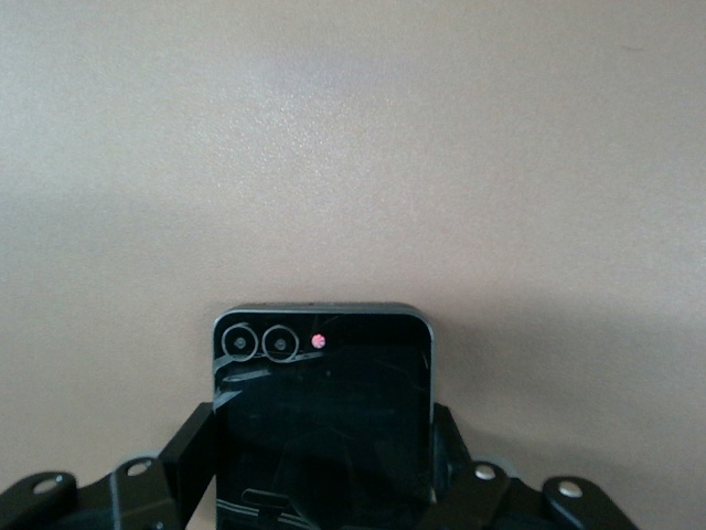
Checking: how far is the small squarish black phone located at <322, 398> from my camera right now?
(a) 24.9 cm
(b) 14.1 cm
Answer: (b)
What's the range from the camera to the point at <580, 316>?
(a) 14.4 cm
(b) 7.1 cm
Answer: (a)
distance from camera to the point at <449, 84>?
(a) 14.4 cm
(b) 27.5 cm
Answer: (a)
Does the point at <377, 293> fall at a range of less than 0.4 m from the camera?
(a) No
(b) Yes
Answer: (b)
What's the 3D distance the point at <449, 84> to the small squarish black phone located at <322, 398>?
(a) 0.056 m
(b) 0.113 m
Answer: (b)
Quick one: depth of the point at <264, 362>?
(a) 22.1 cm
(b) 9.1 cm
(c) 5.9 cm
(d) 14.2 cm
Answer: (d)
